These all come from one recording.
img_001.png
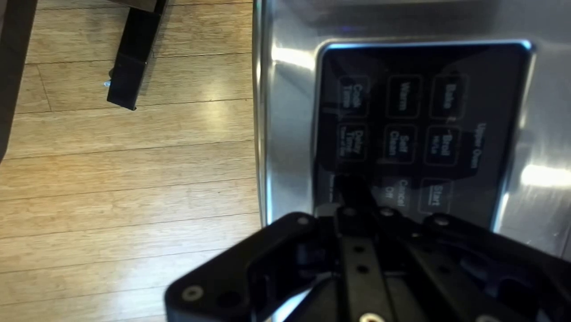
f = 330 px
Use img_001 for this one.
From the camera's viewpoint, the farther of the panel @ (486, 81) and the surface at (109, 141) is the surface at (109, 141).
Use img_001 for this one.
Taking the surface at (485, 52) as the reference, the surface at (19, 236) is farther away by 100.2 cm.
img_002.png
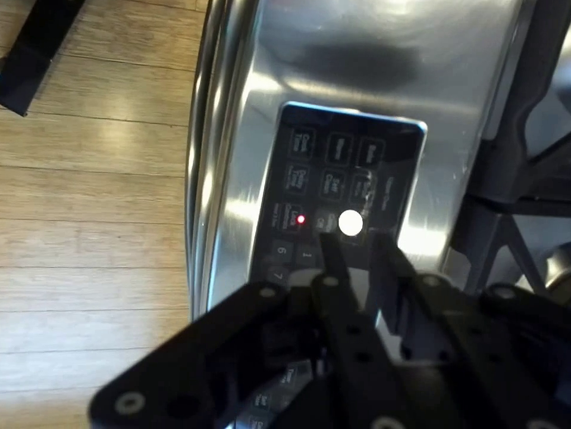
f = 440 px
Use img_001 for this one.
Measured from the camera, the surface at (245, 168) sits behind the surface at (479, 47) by 100.8 cm.
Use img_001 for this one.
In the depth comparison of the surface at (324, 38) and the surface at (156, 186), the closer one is the surface at (324, 38).
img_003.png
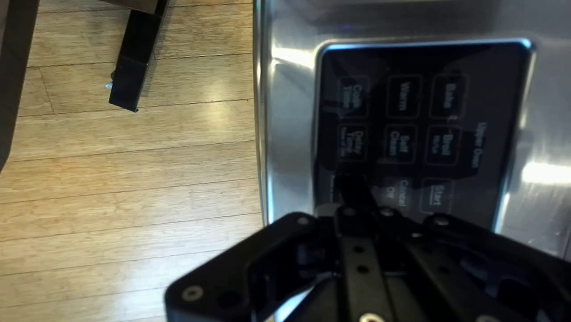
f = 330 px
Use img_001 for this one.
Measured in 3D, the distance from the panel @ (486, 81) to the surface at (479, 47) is 1.4 cm.
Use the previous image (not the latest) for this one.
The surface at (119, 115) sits 107.9 cm from the camera.
